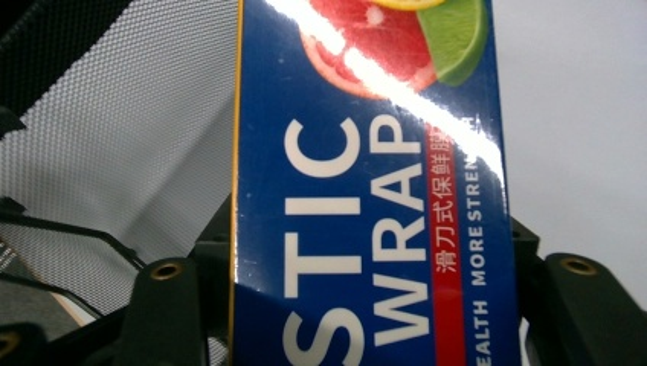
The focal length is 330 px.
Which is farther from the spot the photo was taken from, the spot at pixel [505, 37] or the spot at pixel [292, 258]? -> spot at pixel [505, 37]
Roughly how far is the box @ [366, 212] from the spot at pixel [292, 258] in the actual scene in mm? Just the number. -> 18
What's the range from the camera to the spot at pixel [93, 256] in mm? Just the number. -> 306
